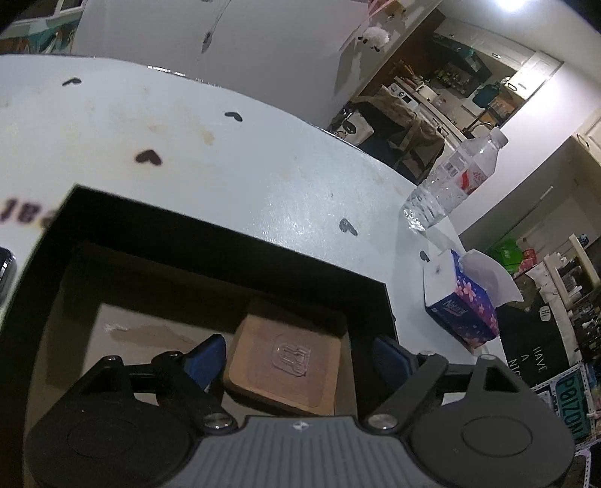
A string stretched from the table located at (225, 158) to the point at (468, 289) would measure 0.32 m.
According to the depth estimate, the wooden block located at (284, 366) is 0.17 m from the camera.
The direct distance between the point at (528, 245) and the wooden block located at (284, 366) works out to 2.07 m.
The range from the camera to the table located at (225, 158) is 0.28 m.
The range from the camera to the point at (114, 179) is 0.19 m.
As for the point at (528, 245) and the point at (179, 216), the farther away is the point at (528, 245).
